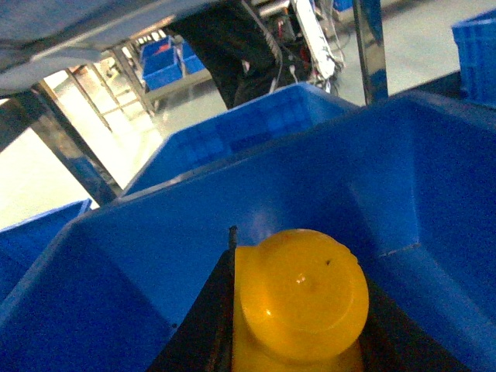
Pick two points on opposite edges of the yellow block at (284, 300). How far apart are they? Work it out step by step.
Physical span ≈ 2.9 cm
Edges: (234, 300), (368, 300)
Apparent span = 368 - 234 = 134 px
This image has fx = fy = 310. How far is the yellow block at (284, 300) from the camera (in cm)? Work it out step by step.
Distance from the camera = focal length * physical span / apparent span = 310 * 2.9 / 134 = 6.7 cm
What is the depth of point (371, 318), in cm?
7.2
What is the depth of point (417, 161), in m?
0.288
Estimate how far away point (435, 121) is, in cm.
24.3
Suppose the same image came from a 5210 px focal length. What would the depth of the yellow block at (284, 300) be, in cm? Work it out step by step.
Distance from the camera = focal length * physical span / apparent span = 5210 * 2.9 / 134 = 112.8 cm
